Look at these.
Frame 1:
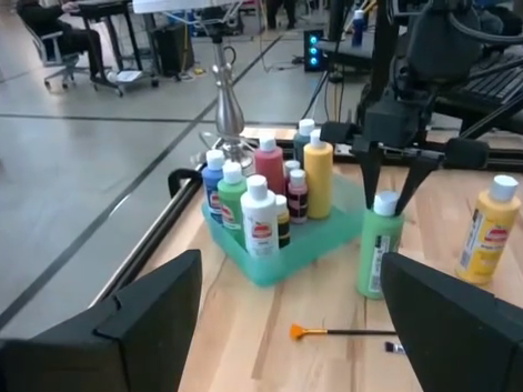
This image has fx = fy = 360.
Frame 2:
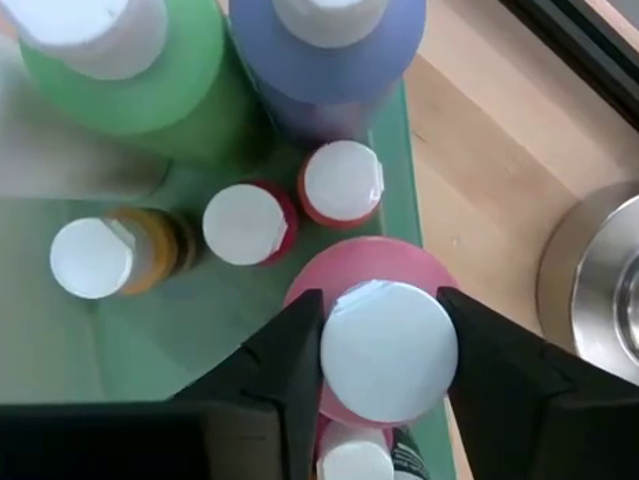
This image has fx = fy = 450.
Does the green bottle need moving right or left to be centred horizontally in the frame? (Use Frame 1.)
left
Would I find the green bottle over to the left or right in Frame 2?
left
